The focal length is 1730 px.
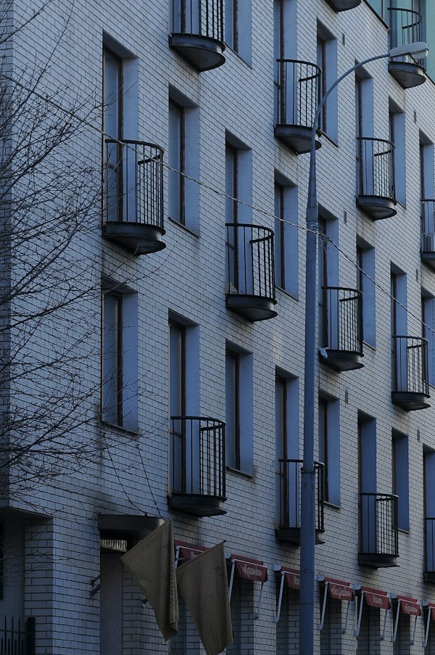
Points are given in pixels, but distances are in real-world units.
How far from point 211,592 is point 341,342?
29.6 feet

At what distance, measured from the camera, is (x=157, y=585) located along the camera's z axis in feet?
73.8

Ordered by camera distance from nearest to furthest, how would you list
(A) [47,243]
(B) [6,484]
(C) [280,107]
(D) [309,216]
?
(B) [6,484], (A) [47,243], (D) [309,216], (C) [280,107]

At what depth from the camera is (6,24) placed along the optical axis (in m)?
21.1

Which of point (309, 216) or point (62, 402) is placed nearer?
point (62, 402)

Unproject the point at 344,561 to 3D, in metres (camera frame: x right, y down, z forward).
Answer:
(2.38, 4.41, 32.43)

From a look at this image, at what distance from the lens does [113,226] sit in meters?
23.1

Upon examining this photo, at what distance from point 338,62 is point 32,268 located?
17331 mm

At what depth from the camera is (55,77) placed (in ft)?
73.5

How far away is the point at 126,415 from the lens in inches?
945

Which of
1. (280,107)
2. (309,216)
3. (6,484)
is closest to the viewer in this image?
(6,484)

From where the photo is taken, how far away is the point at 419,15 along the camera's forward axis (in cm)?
3907

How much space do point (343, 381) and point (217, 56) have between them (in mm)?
8556

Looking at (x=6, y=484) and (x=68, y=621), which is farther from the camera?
(x=68, y=621)

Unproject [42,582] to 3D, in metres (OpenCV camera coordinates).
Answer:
(-2.17, 3.14, 21.33)

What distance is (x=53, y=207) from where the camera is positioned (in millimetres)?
21166

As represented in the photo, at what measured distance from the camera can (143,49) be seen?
2511cm

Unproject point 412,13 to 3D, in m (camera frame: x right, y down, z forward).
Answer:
(4.30, -6.92, 38.64)

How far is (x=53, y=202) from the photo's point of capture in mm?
21059

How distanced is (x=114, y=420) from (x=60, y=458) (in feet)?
9.06

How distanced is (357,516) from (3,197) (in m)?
17.3

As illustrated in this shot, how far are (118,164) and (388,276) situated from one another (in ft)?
44.4
